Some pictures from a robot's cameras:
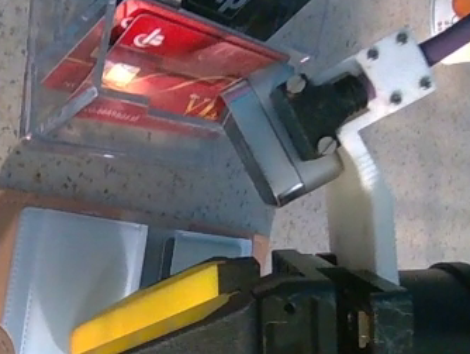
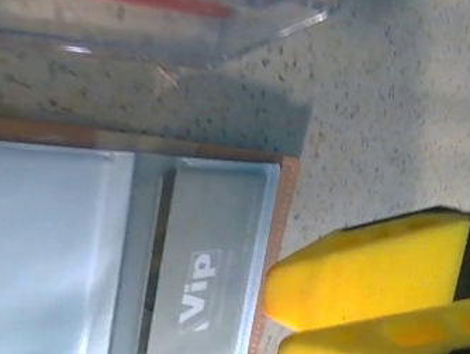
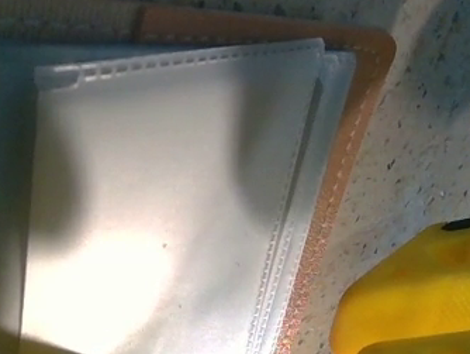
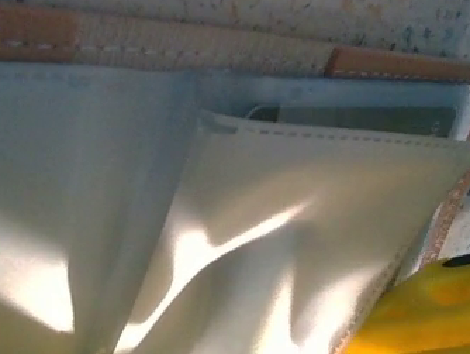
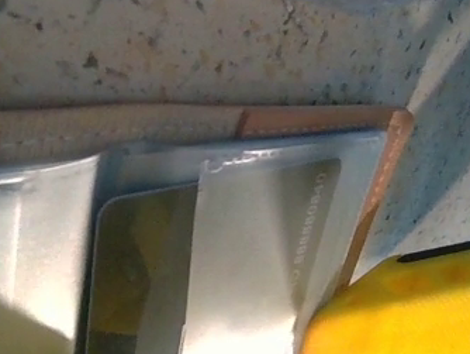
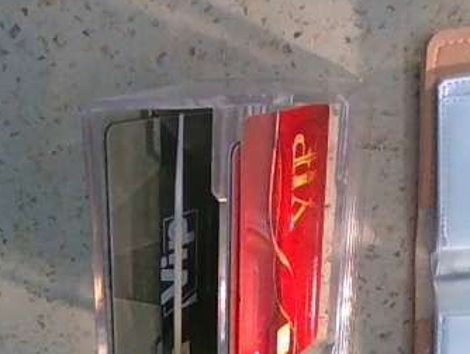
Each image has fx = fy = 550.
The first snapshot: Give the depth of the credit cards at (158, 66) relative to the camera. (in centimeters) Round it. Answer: 20 cm
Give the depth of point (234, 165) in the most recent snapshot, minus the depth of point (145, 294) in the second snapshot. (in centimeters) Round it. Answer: -3 cm
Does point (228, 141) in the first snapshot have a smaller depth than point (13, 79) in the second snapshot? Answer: no
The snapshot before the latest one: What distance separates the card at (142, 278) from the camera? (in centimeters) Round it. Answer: 9 cm
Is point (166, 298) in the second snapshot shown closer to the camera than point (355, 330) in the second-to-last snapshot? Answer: no
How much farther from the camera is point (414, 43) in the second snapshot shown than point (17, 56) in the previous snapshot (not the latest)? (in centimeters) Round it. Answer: 24 cm
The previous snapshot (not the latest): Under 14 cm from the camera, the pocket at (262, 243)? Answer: yes
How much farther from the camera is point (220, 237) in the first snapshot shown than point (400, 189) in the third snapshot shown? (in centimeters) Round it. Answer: 12 cm
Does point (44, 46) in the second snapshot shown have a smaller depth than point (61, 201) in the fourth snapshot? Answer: no
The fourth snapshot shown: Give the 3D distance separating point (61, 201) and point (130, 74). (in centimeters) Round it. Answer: 2 cm
